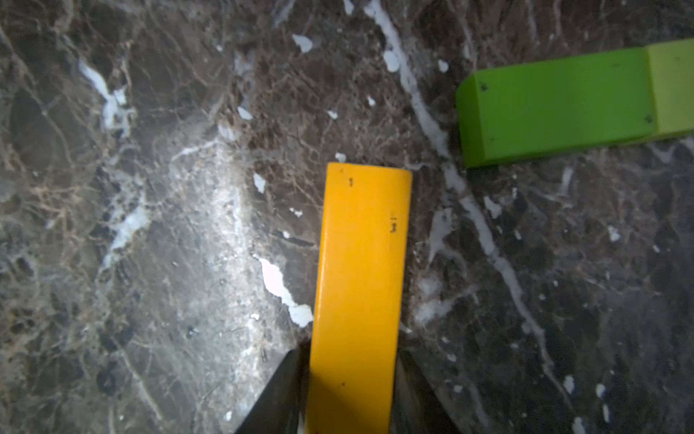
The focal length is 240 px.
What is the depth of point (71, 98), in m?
0.10
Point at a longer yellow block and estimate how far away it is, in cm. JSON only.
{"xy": [367, 192], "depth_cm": 8.1}
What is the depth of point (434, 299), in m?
0.10
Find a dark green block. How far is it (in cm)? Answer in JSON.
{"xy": [574, 103], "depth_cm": 8.5}
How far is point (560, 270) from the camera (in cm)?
9.9
